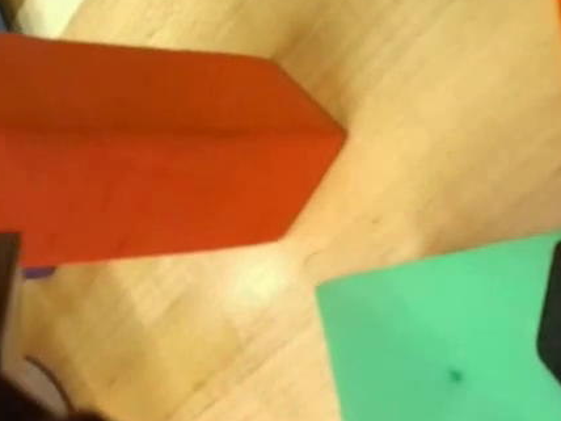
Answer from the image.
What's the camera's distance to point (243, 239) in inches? about 9.6 inches
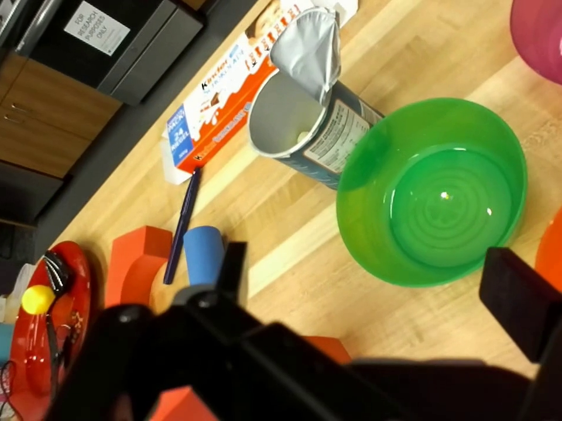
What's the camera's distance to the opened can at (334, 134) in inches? about 11.5 inches
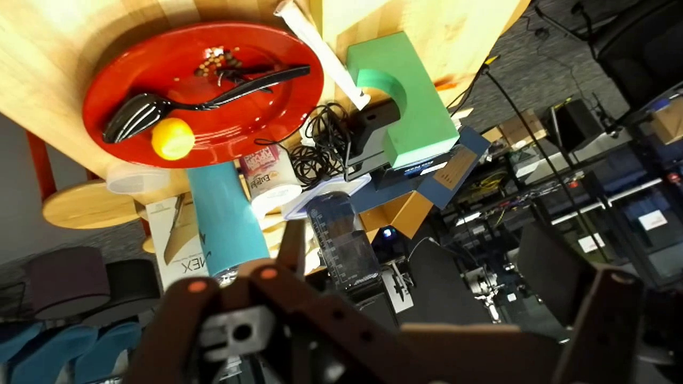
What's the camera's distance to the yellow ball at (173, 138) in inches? about 16.8 inches
